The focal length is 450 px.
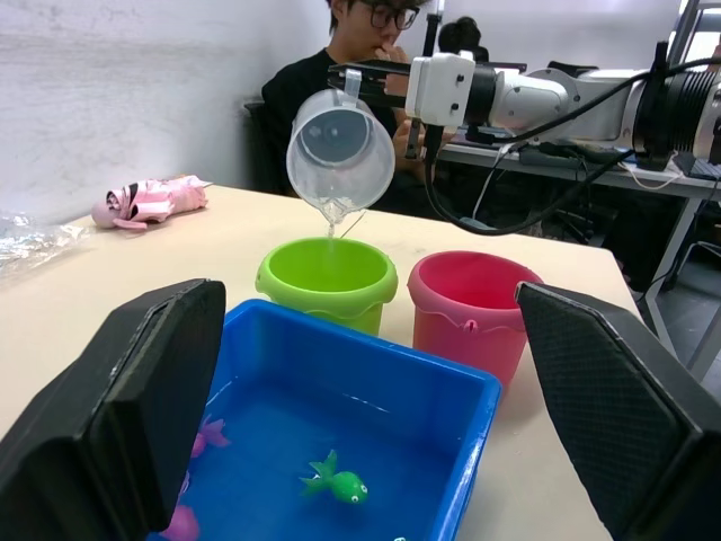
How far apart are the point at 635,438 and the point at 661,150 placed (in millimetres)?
347

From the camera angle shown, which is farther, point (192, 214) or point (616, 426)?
point (192, 214)

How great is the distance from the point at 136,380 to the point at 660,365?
0.074 m

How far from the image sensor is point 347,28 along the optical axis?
101.5 centimetres

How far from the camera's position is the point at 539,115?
34.7 cm

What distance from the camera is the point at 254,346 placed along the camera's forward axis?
1.137ft

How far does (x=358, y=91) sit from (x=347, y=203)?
0.103m

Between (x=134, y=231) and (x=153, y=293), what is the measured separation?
0.662m

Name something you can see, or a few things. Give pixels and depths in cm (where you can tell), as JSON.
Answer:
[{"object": "person", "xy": [295, 92]}, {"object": "cup", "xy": [337, 147], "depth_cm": 42.1}, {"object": "green bucket", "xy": [326, 283], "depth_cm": 43.2}]

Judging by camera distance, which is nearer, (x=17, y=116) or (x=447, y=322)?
(x=447, y=322)

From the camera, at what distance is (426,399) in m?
0.291

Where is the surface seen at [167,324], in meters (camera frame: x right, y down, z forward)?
(-0.030, 0.008, 0.070)

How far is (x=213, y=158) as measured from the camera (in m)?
0.961

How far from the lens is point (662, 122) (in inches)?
12.47

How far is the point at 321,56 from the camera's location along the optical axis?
1073 mm

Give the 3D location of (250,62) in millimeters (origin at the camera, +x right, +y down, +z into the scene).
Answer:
(-242, -480, 1003)

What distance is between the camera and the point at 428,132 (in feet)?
1.244

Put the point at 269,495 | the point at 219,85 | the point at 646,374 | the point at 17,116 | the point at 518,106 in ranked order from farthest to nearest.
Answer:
the point at 219,85, the point at 17,116, the point at 518,106, the point at 269,495, the point at 646,374
